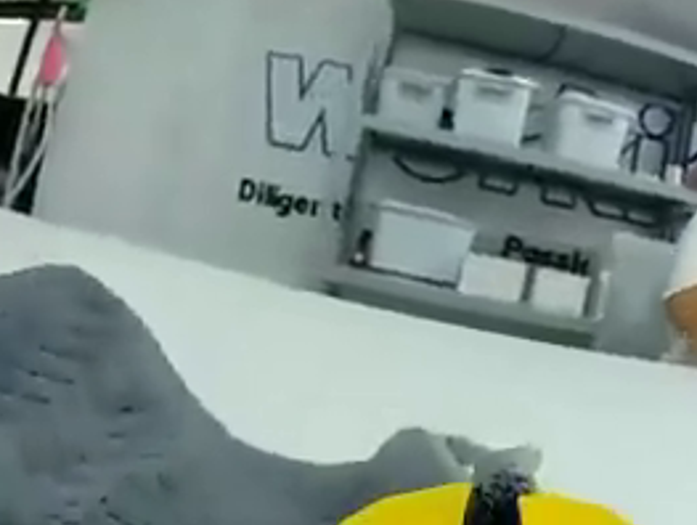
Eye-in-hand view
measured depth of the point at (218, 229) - 2.7 m.
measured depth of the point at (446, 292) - 2.1 m.
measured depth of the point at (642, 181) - 1.9 m.
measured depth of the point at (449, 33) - 2.4 m.
